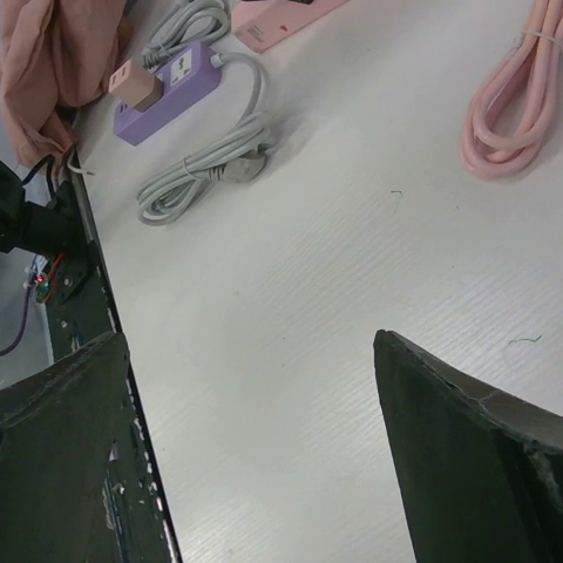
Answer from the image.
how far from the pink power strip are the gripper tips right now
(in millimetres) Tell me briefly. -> 429 millimeters, roughly.
